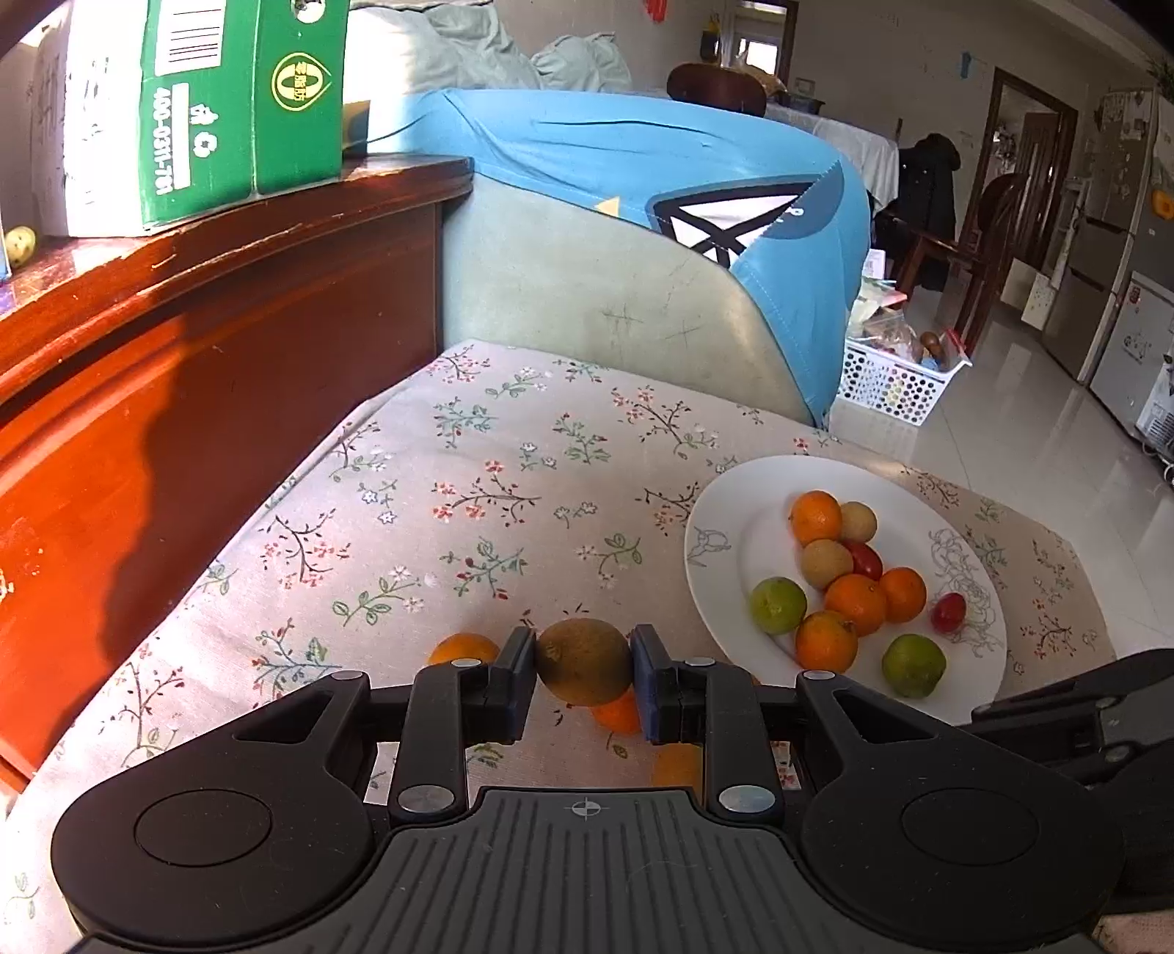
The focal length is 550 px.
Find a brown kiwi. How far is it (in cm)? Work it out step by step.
Pixel: (584, 661)
Endpoints: (584, 618), (584, 706)
Apparent size = 706 − 618 = 88 px
Physical size ≈ 2.5 cm
Distance = focal length × physical size / apparent size = 550 × 2.5 / 88 = 15.6 cm
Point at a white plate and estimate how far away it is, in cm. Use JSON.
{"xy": [976, 661], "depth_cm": 23.8}
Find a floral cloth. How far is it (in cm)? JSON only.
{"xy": [441, 478], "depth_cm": 31.8}
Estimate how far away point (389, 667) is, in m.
0.224
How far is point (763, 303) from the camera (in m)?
0.351
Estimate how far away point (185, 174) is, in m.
0.149
